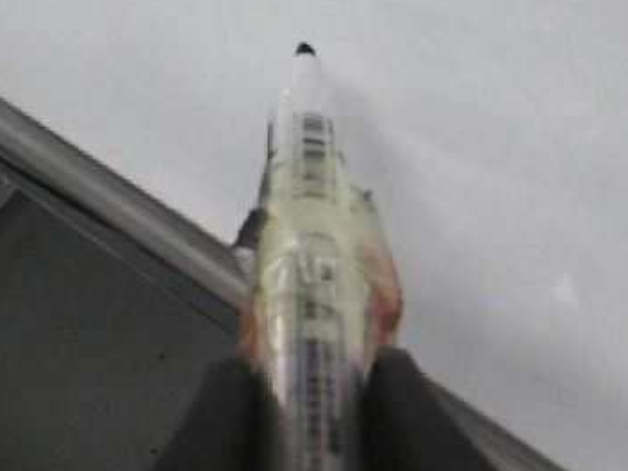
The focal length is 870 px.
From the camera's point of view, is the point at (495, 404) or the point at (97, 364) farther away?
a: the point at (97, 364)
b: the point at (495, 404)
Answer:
a: the point at (97, 364)
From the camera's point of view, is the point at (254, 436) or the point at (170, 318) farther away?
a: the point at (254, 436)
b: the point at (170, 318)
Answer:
b: the point at (170, 318)
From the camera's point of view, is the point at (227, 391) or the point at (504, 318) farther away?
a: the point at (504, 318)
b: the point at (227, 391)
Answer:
a: the point at (504, 318)
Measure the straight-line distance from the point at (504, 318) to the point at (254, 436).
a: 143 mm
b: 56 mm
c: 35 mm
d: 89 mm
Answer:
a: 143 mm
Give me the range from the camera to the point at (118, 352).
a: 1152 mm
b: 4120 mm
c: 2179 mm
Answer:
a: 1152 mm
